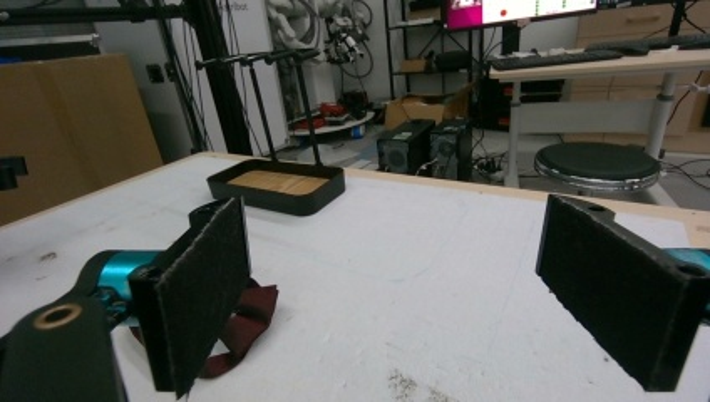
How far is the surface at x=469, y=168 from where the picture was taken? The depth is 2.01 m.
What's the camera depth reading for the surface at x=558, y=22? It's about 2.47 m away.
Please determine how far apart the surface at x=154, y=131 and the surface at x=655, y=106 are. It comes to 2.72 m.
Is the surface at x=334, y=129 or is the surface at x=154, y=131 the farther one from the camera? The surface at x=334, y=129, it's more distant.
Seen from the camera, which is farther off, the surface at x=655, y=106 or the surface at x=392, y=79? That's the surface at x=392, y=79.
